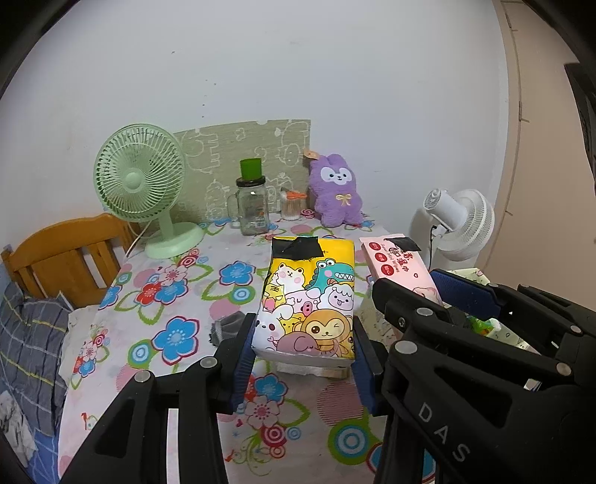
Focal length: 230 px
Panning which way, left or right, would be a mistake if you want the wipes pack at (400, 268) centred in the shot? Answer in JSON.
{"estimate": "left"}
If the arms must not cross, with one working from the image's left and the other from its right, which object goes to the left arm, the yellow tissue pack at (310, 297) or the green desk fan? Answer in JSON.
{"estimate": "the green desk fan"}
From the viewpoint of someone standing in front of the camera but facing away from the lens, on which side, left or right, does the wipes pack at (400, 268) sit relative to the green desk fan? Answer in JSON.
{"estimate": "right"}
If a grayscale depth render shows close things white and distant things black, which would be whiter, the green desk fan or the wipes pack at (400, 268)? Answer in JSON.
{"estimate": "the wipes pack"}
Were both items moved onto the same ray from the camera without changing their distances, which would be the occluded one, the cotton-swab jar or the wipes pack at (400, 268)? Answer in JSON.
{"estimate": "the cotton-swab jar"}
